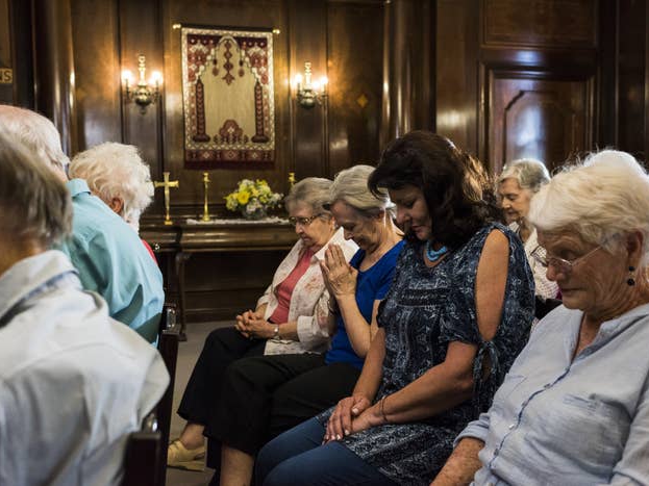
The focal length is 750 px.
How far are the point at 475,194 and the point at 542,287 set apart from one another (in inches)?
48.1

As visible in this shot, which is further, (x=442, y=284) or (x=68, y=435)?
(x=442, y=284)

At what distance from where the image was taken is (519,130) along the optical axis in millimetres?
6381

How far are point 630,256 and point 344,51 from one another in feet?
18.1

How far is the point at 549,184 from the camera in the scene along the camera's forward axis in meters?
1.52

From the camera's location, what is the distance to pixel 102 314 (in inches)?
39.7

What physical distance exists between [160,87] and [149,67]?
7.6 inches

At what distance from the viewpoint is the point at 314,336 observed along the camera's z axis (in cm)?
283

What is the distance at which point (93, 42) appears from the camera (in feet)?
20.1

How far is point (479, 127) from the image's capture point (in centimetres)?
625

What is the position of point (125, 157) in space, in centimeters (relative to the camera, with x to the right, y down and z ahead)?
(-75, -32, 282)

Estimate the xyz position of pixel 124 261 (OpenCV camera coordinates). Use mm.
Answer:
(-530, 50, 1985)

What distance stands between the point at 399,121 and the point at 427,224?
14.0ft

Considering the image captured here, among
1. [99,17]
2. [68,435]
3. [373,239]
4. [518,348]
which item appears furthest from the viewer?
[99,17]

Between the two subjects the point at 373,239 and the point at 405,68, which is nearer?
the point at 373,239

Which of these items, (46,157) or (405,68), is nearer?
(46,157)

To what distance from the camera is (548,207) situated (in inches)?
58.8

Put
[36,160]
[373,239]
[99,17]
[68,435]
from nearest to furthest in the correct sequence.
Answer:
[68,435] < [36,160] < [373,239] < [99,17]

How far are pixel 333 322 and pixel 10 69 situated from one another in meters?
4.04

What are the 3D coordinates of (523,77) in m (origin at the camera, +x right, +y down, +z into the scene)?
(1.69, -1.40, 6.34)

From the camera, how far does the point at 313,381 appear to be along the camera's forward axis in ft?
7.88

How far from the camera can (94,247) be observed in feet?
6.41

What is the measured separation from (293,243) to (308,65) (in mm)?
1703
